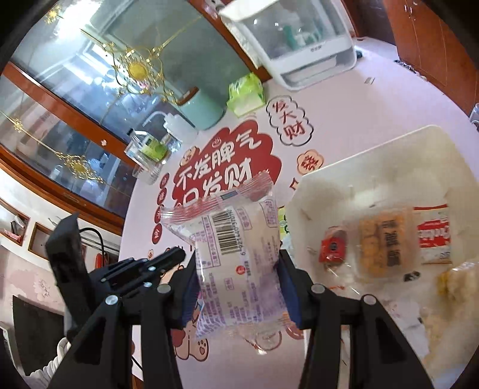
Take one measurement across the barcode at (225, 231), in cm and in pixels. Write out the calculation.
True span: about 2.8 cm
Edges: (221, 211), (231, 252)
Span in pixels = sqrt((231 - 221)^2 + (252 - 211)^2) = 42 px
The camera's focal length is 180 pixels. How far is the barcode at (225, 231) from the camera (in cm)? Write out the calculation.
Distance = focal length * true span / span in pixels = 180 * 2.8 / 42 = 12.0 cm
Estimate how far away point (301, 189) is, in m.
0.212
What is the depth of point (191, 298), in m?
0.084
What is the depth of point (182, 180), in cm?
52.3
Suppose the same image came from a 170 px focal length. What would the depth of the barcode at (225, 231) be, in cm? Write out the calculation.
Distance = focal length * true span / span in pixels = 170 * 2.8 / 42 = 11.3 cm
